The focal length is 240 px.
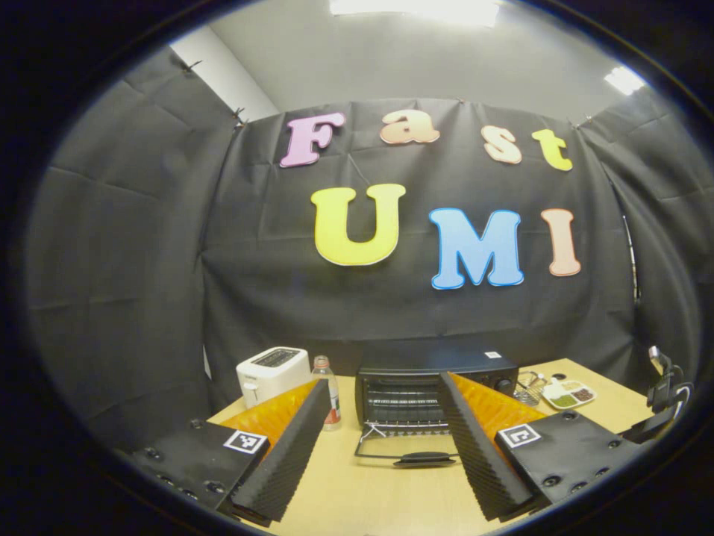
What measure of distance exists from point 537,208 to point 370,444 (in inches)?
43.37

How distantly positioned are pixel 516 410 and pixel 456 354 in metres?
0.510

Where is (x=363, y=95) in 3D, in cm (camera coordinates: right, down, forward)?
(1.6, -180.0, 163.8)

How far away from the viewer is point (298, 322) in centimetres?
84.7

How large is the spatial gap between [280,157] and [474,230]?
0.902 metres

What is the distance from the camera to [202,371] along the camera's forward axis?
74.4 cm

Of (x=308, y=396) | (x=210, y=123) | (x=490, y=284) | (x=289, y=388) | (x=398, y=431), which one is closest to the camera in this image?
(x=308, y=396)

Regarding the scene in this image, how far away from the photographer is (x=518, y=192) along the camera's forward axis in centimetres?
77.9

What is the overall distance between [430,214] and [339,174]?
1.330 feet

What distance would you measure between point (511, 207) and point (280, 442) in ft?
3.365

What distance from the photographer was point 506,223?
2.538 ft

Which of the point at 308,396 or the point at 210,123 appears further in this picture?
the point at 210,123

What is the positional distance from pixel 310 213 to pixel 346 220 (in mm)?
146

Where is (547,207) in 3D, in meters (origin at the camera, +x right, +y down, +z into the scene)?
(0.805, -0.303, 0.750)

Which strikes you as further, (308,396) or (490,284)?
(490,284)

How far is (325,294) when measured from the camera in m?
0.840

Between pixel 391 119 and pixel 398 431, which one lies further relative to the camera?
pixel 391 119

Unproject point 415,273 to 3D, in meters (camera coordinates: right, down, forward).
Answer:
(0.201, 0.022, 0.805)

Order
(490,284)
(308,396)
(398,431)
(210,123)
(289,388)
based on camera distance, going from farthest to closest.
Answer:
(210,123) → (490,284) → (289,388) → (398,431) → (308,396)

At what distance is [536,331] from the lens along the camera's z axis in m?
0.713

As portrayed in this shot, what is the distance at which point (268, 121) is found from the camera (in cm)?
99.4

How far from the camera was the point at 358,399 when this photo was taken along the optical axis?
46.2 centimetres

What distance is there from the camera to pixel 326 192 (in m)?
0.877
